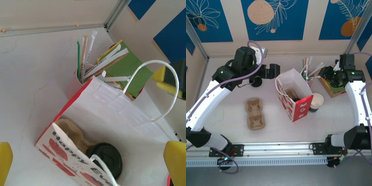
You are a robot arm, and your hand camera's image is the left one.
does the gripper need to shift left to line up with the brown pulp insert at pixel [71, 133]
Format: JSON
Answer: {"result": true}
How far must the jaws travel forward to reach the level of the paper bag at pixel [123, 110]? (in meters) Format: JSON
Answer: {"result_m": 0.187}
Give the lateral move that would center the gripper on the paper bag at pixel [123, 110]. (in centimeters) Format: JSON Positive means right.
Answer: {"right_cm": 7.3}
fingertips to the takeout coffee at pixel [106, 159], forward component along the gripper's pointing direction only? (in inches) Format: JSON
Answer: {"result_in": 7.0}
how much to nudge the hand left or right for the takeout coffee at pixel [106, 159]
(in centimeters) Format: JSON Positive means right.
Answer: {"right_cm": 4.6}
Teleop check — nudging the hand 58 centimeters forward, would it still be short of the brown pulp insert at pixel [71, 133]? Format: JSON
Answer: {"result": false}
